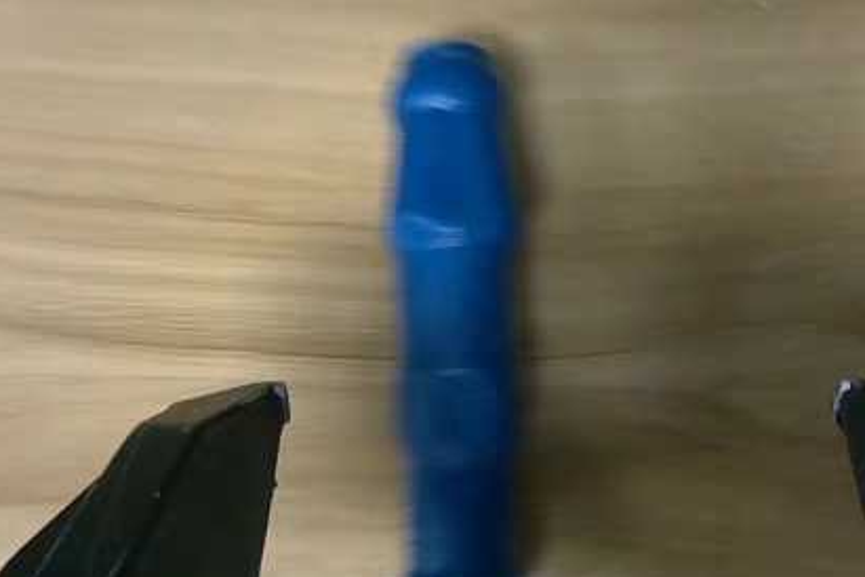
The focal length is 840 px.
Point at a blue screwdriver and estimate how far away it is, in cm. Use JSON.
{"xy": [457, 401], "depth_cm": 12.5}
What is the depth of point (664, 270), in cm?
14.0
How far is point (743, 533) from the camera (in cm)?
13.0
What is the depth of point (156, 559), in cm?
6.7
